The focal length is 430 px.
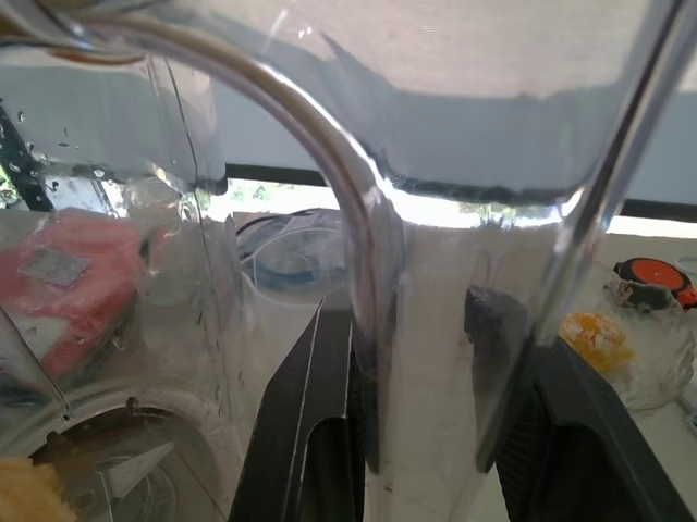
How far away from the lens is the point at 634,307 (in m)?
0.37

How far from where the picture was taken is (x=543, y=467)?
0.209 ft

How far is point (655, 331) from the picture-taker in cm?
35.7

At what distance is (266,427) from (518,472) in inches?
1.59

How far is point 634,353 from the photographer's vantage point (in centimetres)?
34.2

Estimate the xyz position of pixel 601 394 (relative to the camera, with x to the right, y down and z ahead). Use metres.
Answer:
(0.041, 0.022, 0.068)

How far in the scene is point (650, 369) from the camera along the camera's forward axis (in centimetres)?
34.3

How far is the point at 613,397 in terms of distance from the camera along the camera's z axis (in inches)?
2.75

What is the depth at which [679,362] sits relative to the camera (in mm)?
340

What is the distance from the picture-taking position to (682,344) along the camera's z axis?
35.2cm

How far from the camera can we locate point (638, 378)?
1.116 ft

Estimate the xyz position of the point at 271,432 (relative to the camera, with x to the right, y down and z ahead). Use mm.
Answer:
(-10, 24, 59)

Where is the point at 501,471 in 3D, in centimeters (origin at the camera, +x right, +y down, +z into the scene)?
(2.7, 3.6, 7.3)
